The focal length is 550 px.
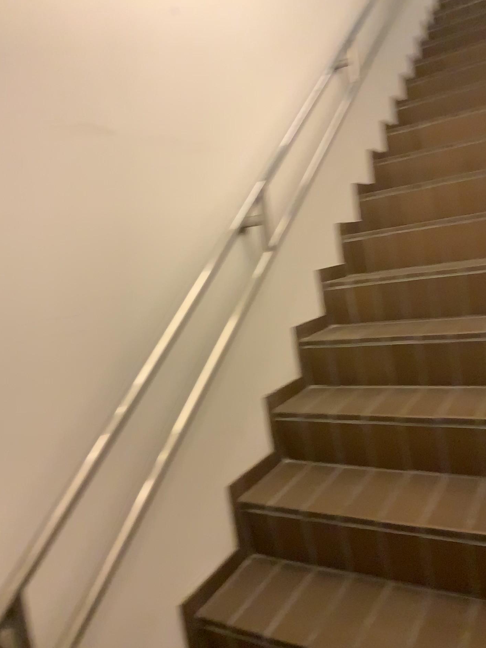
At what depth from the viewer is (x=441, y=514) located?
1369 mm

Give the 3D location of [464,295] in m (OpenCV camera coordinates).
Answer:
(0.80, -0.11, 1.99)

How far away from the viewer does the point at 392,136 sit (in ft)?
10.2

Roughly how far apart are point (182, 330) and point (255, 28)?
3.91 ft

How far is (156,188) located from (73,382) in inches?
22.8

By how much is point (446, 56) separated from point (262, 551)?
3499mm

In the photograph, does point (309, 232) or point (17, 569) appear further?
point (309, 232)

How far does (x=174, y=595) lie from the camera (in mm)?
1402

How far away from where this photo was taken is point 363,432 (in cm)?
168

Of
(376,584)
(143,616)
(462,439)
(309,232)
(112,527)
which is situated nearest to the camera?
(112,527)

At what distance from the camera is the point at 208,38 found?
170 centimetres

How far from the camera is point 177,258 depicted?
1505 millimetres

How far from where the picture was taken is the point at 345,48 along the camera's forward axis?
2750 mm

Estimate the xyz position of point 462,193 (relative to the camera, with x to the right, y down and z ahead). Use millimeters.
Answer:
(990, -588, 2481)

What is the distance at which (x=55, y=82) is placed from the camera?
117 cm

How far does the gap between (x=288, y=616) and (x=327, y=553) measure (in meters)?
0.21

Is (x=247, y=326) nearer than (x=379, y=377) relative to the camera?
Yes

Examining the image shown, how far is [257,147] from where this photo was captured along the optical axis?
193cm

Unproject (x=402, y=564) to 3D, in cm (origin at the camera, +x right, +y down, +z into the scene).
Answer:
(40, 60, 139)

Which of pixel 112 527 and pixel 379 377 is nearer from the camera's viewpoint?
pixel 112 527

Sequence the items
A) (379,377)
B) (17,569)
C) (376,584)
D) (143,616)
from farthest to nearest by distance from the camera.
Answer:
(379,377)
(376,584)
(143,616)
(17,569)

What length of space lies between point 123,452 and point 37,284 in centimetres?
44

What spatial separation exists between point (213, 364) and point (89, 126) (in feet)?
2.27
